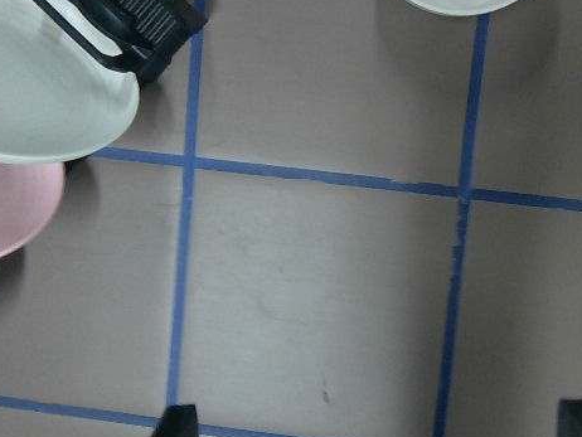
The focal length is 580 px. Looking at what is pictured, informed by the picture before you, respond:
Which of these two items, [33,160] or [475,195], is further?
[475,195]

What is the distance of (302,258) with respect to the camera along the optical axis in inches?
20.28

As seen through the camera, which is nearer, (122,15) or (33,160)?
(33,160)

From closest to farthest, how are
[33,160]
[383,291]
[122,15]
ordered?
1. [33,160]
2. [122,15]
3. [383,291]

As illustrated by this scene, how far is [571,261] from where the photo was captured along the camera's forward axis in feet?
1.61

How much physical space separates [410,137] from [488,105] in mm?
71

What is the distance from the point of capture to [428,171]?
0.49 meters

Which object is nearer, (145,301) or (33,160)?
(33,160)

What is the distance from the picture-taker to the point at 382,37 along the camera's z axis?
19.20 inches

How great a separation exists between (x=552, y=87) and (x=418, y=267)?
190mm

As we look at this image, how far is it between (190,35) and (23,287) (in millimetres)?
272

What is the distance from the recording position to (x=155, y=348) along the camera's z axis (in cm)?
53.8

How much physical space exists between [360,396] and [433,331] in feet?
0.29

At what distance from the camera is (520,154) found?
485 mm

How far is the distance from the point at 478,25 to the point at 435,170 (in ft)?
0.41

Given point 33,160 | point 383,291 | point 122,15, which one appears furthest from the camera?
point 383,291

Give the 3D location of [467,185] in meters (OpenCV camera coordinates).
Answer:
(0.152, -0.028, 0.493)

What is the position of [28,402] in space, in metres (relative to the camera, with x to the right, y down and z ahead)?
(-0.241, 0.169, 0.556)

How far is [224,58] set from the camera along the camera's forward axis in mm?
504

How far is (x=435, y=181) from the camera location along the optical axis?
19.52 inches

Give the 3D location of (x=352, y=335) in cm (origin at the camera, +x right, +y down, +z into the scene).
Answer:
(5.4, 10.4, 51.8)

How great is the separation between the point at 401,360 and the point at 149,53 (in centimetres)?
33.7

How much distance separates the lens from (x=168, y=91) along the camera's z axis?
0.51m
